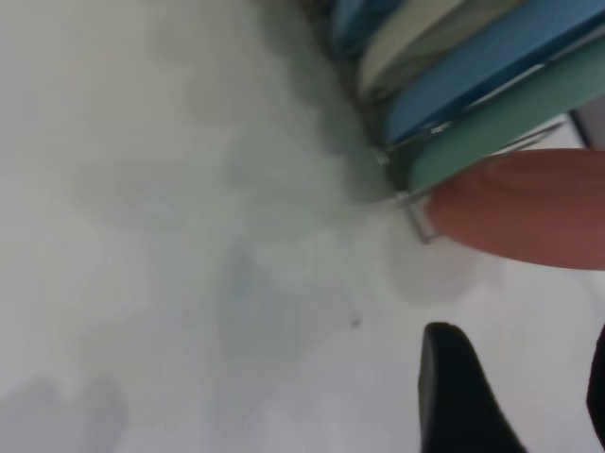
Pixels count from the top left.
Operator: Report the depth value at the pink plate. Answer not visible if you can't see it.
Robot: ~13.0 in
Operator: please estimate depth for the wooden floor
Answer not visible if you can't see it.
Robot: not visible
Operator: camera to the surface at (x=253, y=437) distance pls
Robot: ~11.3 in
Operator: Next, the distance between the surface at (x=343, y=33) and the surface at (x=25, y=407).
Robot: ~10.7 in
